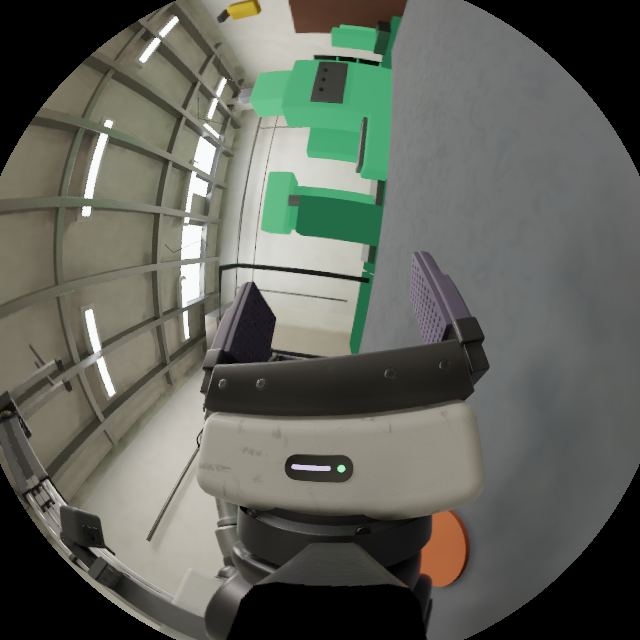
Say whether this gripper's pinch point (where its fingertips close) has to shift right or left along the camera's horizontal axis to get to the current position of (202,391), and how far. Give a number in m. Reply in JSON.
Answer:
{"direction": "left", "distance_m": 0.063}

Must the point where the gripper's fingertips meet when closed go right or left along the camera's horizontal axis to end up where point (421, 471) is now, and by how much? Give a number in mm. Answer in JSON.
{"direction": "right", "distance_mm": 16}

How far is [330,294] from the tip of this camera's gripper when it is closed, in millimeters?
5562

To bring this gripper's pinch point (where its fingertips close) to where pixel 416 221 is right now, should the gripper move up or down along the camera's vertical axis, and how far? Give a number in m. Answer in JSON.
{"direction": "up", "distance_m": 0.161}

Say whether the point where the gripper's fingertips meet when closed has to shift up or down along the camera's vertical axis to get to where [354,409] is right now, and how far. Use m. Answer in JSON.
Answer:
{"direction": "down", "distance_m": 0.045}

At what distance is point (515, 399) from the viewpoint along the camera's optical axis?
9.9 centimetres

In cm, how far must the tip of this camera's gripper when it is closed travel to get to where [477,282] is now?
15.2

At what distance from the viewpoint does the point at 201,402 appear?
3.766 metres

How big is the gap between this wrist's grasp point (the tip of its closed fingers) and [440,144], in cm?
32.3

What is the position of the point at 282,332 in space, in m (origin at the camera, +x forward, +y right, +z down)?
(3.020, -0.542, 0.181)

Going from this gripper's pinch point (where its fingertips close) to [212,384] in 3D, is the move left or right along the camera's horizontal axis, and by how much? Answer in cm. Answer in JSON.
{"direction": "left", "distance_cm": 5.3}

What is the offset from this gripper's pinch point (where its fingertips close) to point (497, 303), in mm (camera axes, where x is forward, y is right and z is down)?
(7, 143, 5)

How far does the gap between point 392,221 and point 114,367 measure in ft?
13.657

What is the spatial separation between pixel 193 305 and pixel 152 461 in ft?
11.404

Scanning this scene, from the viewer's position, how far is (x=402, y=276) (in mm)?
394

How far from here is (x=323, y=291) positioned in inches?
221.61

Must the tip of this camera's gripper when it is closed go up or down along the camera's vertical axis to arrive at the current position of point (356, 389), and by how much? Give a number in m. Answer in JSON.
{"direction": "down", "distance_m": 0.040}

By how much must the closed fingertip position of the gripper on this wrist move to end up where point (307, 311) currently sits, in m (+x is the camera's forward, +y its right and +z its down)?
(3.570, -0.229, -0.129)

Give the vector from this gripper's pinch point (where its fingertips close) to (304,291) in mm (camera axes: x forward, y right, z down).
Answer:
(5524, -427, -748)

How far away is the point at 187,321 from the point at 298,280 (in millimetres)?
3023
